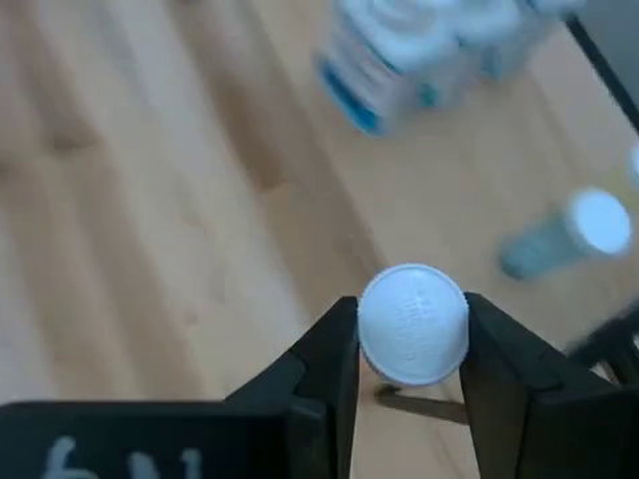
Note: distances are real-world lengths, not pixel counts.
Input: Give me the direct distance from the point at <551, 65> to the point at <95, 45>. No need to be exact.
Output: 45 centimeters
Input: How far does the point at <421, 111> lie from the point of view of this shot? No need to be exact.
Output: 42 centimeters
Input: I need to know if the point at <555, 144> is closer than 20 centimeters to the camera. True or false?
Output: False
